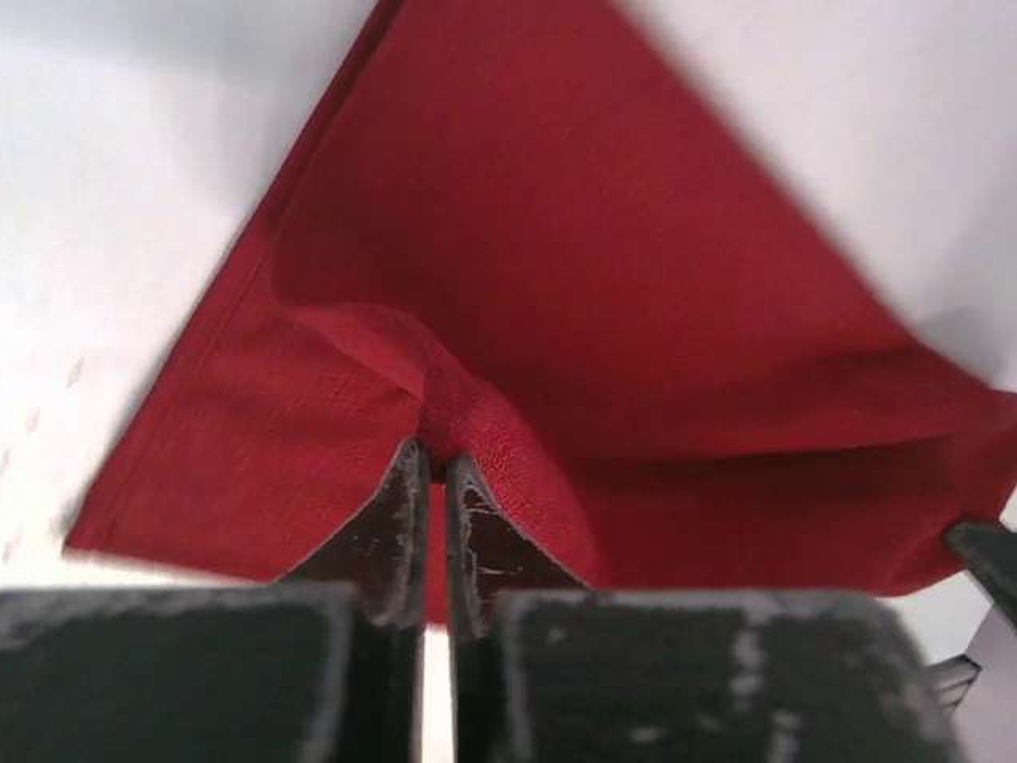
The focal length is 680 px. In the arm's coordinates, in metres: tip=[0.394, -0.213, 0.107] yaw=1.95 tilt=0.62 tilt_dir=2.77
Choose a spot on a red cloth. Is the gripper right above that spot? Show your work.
Red cloth: pixel (528, 282)
Spot straight below the gripper: (325, 336)
Offset right in the picture ~ 0.078 m
Offset up in the picture ~ 0.007 m
Picture right, in the arm's axes = (cos(yaw), sin(yaw)) = (cos(1.95), sin(1.95)) = (-0.370, 0.929)
Picture up, in the arm's axes = (-sin(yaw), cos(yaw)) = (-0.929, -0.370)
Move = offset right * picture right + offset up * picture up = 0.078 * (-0.370, 0.929) + 0.007 * (-0.929, -0.370) = (-0.035, 0.070) m
Target = tip + move = (0.394, -0.213) + (-0.035, 0.070) = (0.359, -0.143) m
Length of the move = sqrt((-0.035)**2 + 0.070**2) = 0.078 m
Lined up (within 0.02 m)? 0.078 >= 0.02, so no
